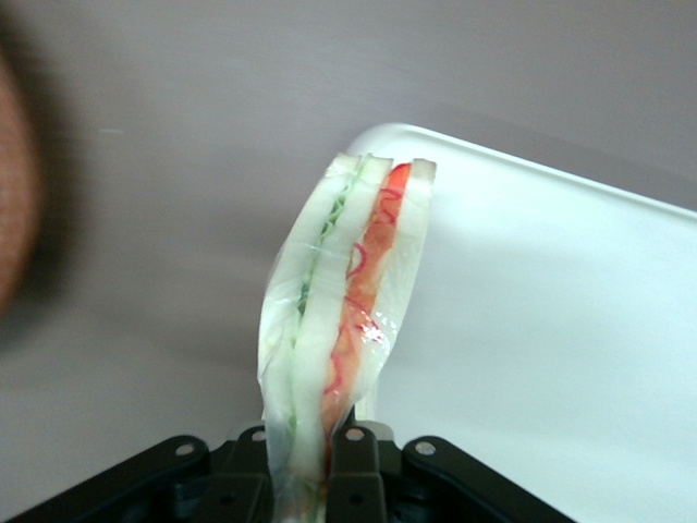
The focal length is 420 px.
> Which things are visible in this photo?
A sandwich, a pale tray, a black gripper, a grey surface and a blurred brown object.
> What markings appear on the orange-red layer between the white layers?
The orange-red layer bears thin, curving red lines.
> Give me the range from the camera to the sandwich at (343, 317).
127 millimetres
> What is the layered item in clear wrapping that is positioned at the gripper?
It is a wrapped sandwich.
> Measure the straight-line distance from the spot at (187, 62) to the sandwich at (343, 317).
218 millimetres
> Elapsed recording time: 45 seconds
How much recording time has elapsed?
The elapsed recording time is 45 seconds.
